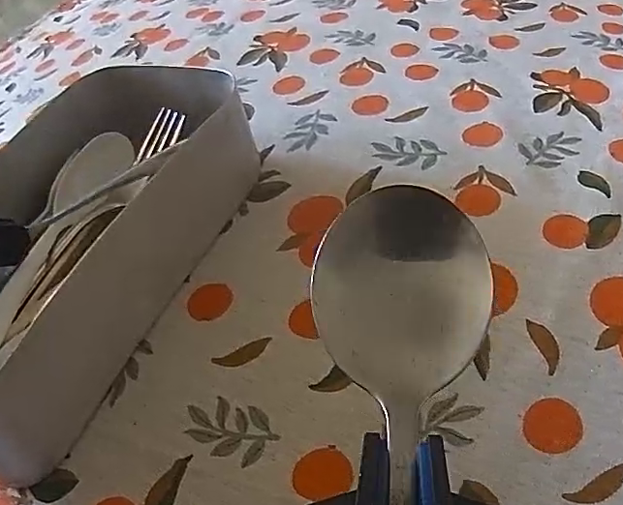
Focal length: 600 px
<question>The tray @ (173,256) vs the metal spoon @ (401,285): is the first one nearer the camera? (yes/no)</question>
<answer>no</answer>
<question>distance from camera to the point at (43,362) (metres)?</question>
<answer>about 0.20 metres</answer>
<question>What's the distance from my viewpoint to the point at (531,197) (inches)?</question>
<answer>about 10 inches</answer>
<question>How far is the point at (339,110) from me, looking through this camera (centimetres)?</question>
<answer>about 34 centimetres</answer>
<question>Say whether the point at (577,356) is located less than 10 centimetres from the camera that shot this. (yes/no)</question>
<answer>no</answer>
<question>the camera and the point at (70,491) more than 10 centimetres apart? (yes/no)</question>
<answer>yes</answer>
